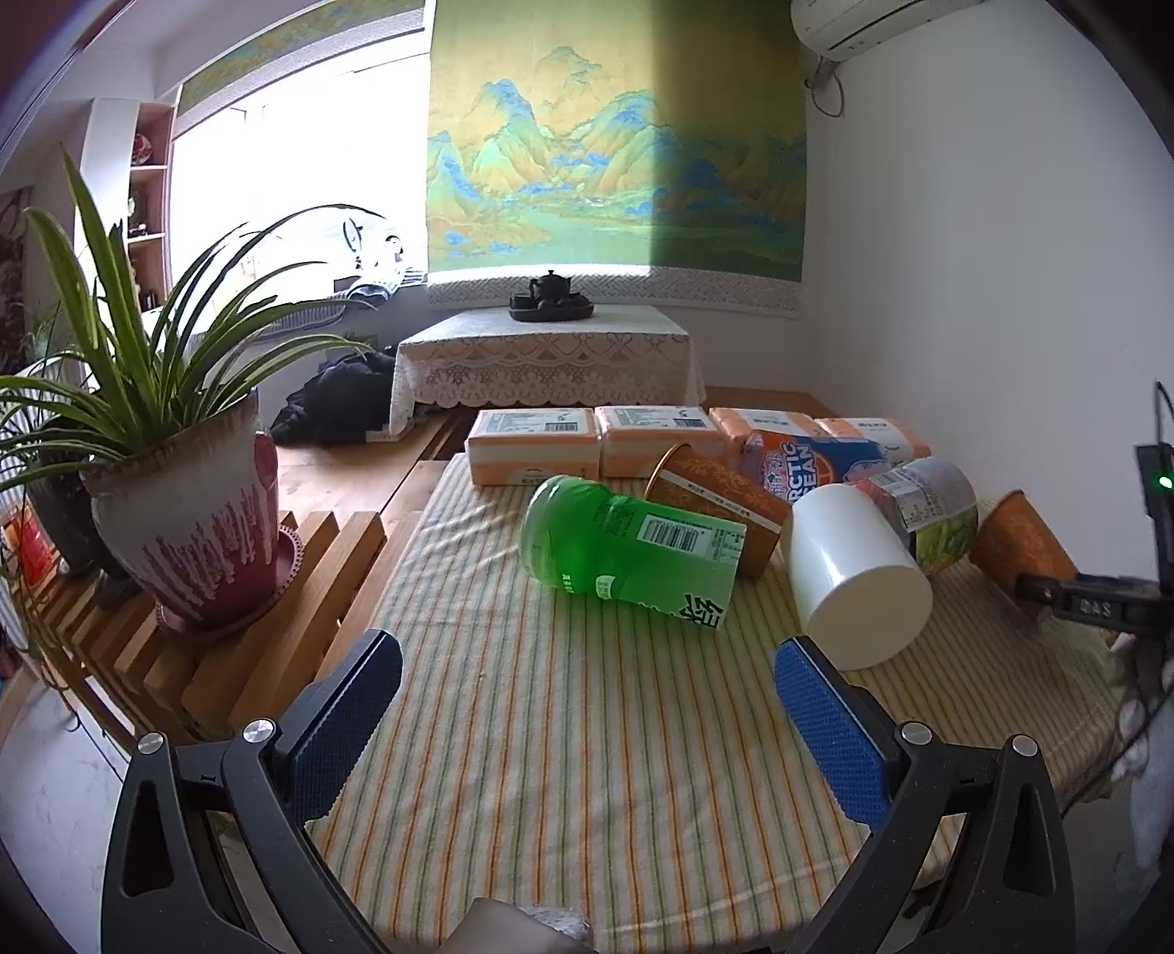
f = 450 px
Would moving the gripper rightward in the image take it from the green bottle located at 632,547 toward the white cup?
a) no
b) yes
b

In the camera view, does sliding the green bottle located at 632,547 toward the white cup mean moving it left or right?
a) right
b) left
a

